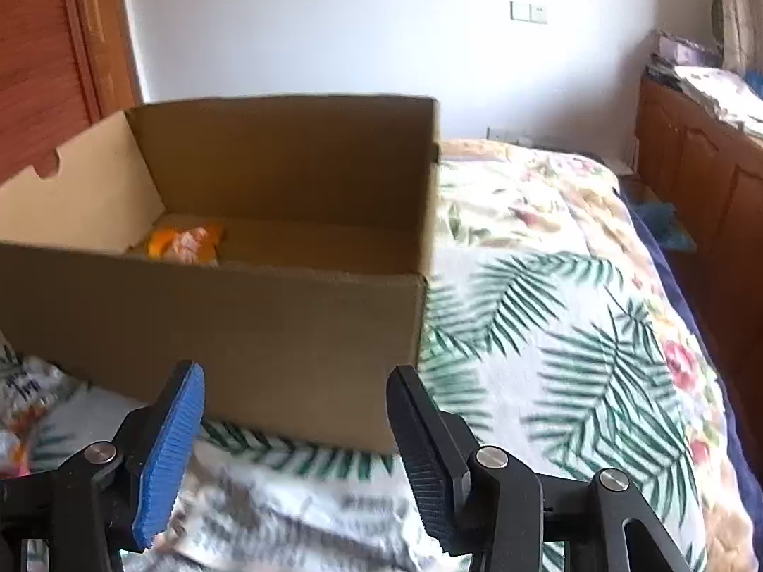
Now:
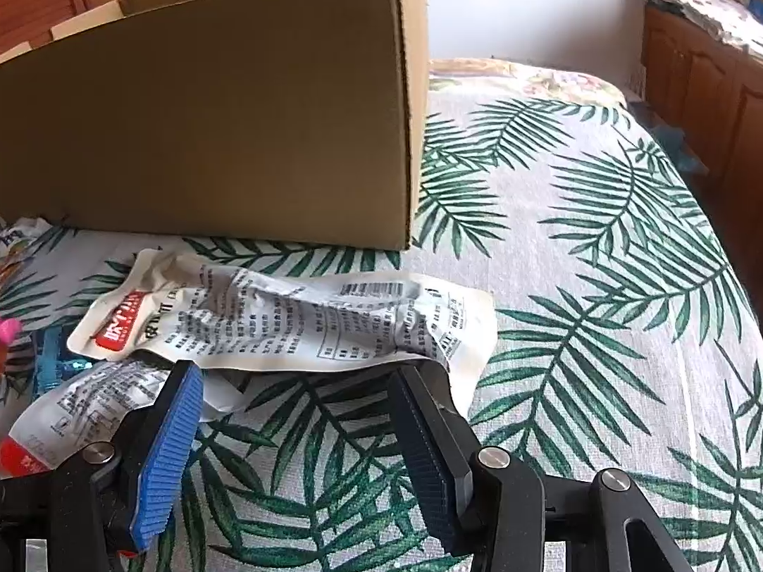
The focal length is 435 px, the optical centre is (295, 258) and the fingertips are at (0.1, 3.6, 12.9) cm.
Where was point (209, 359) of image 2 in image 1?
[233, 563]
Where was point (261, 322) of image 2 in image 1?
[274, 534]
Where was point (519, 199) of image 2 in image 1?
[506, 393]
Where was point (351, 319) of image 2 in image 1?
[350, 542]
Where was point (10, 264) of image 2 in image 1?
[31, 420]
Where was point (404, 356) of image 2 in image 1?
out of view
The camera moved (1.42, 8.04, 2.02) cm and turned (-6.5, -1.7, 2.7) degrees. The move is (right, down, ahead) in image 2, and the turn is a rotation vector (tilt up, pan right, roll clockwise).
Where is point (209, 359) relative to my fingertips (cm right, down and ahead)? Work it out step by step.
In image 1: (233, 563)
Lens distortion: too large to triangulate
Estimated depth: about 15.0 cm
Right of the camera: about -3.1 cm
Down from the camera: about 3.6 cm
Offset = (right, down, depth) - fingertips = (-3.1, 3.6, 15.0) - (0.1, 3.6, 12.9) = (-3.2, 0.0, 2.1) cm
Between the fingers? no
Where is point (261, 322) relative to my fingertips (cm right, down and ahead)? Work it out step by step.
In image 1: (274, 534)
Lens distortion: too large to triangulate
Estimated depth: about 15.8 cm
Right of the camera = (x - centre x) * depth / focal length = (261 - 295) * 15.8 / 435 = -1.2 cm
Down from the camera = (y - centre y) * depth / focal length = (322 - 258) * 15.8 / 435 = 2.3 cm
Offset = (right, down, depth) - fingertips = (-1.2, 2.3, 15.8) - (0.1, 3.6, 12.9) = (-1.3, -1.3, 2.9) cm
Between the fingers? no
